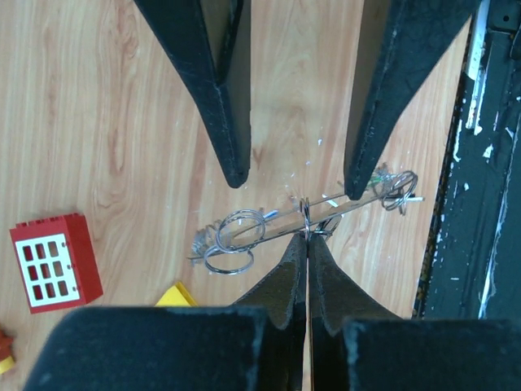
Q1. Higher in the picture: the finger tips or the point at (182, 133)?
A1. The point at (182, 133).

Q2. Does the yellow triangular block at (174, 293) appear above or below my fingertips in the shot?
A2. Below.

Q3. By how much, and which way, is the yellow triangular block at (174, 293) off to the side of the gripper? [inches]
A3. Left: 6.0 in.

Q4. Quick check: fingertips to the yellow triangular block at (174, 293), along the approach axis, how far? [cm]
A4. 8.4 cm.

